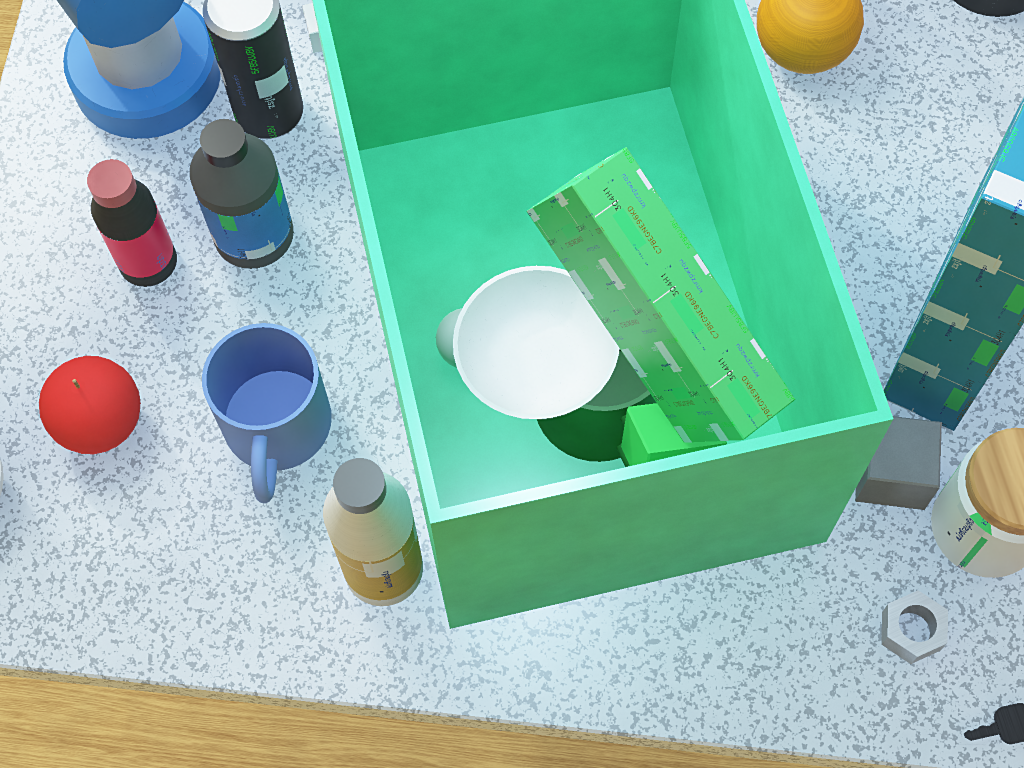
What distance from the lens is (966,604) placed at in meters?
1.069

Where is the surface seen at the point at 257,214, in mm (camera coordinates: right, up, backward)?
(-175, 117, -1110)

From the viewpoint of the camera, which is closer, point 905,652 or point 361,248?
point 905,652

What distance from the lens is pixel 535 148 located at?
1209 mm

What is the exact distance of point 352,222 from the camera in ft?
3.902

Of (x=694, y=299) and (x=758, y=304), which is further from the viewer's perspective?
(x=758, y=304)

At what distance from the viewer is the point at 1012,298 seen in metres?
0.942

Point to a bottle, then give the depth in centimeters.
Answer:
[130,224], 109.3 centimeters

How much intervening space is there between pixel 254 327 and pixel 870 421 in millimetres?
416

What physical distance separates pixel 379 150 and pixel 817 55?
1.089 ft

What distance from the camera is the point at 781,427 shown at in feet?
3.655

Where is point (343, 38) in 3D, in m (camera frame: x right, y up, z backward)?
(-0.113, 0.232, -1.081)

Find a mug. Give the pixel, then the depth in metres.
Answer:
(266, 393), 1.131 metres

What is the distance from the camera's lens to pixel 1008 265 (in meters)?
0.915

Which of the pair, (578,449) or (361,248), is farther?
(361,248)

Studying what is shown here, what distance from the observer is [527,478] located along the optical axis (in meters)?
1.105

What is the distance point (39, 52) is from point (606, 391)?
52.2 cm

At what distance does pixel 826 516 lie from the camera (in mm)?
1031

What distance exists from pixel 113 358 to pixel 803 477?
0.503 meters
